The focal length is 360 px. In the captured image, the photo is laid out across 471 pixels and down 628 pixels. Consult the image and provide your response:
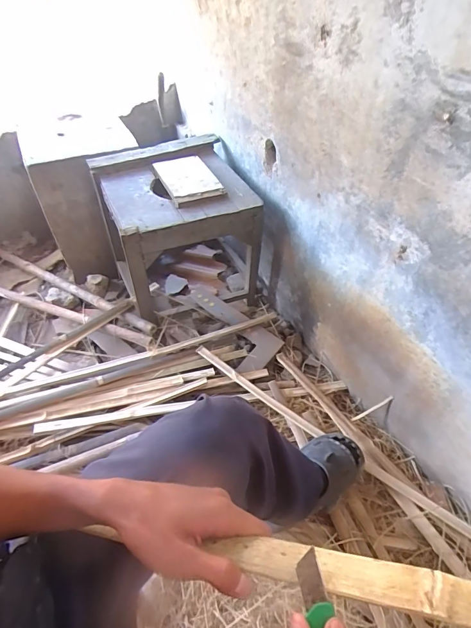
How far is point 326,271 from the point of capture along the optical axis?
0.995 metres

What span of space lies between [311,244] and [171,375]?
0.554 m

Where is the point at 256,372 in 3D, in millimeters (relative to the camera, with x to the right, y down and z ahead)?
(65, 179, 1108)

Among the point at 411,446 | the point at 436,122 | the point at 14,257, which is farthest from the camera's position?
the point at 14,257

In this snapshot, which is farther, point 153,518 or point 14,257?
point 14,257

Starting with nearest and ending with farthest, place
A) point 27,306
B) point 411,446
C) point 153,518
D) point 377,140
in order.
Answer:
point 153,518, point 377,140, point 411,446, point 27,306

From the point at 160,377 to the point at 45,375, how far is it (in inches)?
13.14

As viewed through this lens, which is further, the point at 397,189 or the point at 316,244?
the point at 316,244

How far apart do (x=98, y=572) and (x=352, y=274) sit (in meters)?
0.776

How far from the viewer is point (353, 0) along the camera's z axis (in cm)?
64.9

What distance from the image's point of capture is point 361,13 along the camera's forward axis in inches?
25.44

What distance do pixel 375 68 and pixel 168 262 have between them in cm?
105.8

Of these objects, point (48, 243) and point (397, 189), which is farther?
point (48, 243)

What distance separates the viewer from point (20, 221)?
1617 mm

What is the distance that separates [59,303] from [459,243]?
4.037ft

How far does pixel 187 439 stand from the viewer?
1.392ft

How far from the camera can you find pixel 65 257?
4.768 ft

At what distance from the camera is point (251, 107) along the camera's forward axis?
102.1 centimetres

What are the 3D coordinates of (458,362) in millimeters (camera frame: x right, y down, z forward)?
(430, 93, 702)

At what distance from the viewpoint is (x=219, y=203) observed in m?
1.067

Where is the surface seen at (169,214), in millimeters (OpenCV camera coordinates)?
(-185, -279, 1026)

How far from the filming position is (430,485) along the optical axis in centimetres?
86.4

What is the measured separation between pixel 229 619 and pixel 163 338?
740 mm
